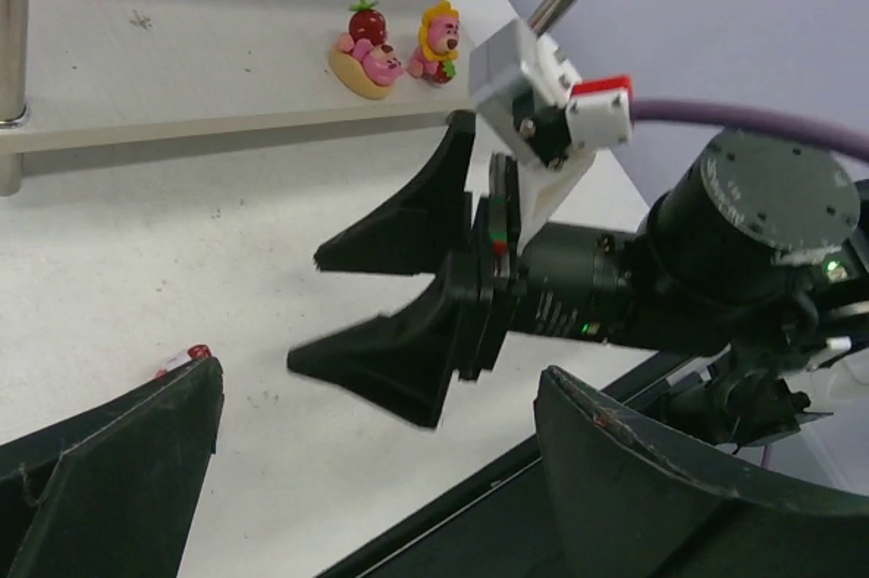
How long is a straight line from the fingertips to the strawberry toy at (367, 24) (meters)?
0.401 meters

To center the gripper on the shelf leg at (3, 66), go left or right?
left

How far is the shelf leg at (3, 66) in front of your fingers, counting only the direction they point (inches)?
7.6 inches

